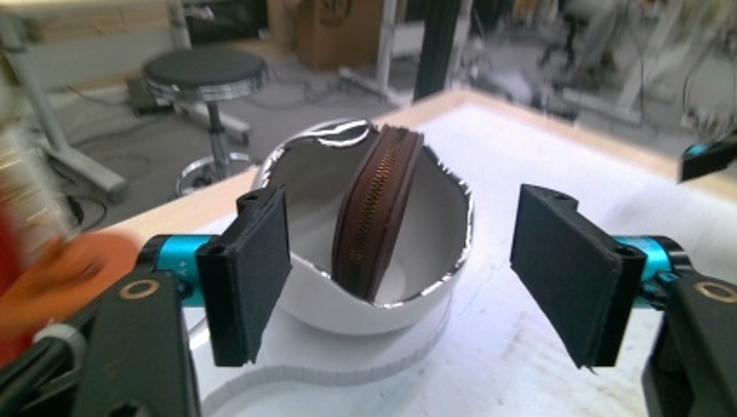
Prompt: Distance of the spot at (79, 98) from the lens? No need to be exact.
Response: 1.8m

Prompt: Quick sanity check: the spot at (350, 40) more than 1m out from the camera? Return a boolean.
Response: true

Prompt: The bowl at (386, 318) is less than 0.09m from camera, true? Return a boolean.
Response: false

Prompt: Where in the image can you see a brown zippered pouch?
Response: (374, 212)

